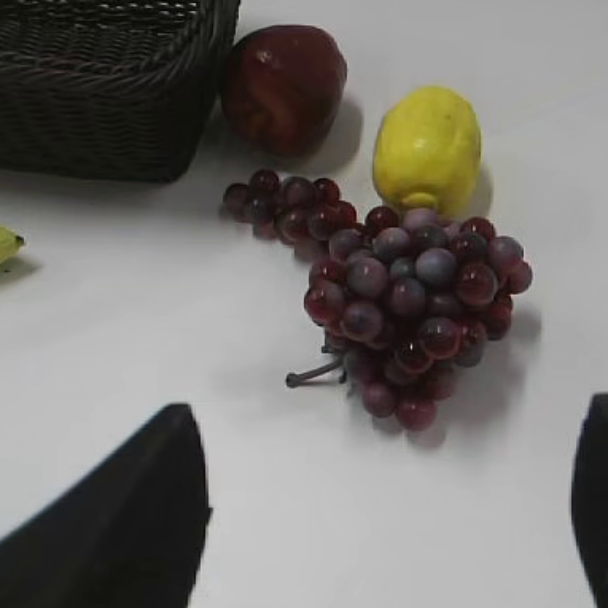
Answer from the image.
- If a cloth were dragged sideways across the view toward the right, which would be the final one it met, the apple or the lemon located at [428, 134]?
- The lemon
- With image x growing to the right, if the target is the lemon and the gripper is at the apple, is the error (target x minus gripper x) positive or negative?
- Positive
